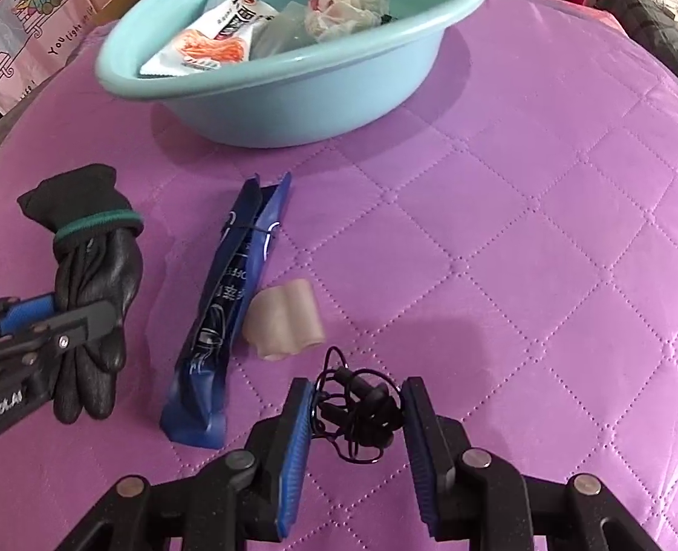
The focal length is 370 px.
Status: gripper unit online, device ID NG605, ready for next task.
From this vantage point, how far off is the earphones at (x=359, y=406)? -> 0.113 m
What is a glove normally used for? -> Protecting or covering the hand
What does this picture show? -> Gripper jaws hold a tangled black cable over a purple quilted surface, with a dark glove, a blue packet, a small pale object and a light blue basin of items nearby.
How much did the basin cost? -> The photo can't show what the basin cost.
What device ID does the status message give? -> NG605
